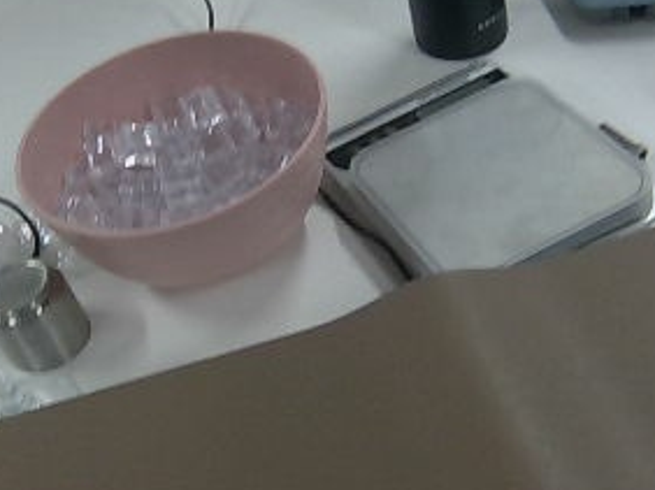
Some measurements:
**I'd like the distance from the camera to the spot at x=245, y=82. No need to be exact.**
71 cm.

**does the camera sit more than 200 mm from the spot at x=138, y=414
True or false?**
True.

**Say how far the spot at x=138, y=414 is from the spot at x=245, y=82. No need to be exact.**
29 cm.

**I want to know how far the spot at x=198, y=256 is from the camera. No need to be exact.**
60 cm.

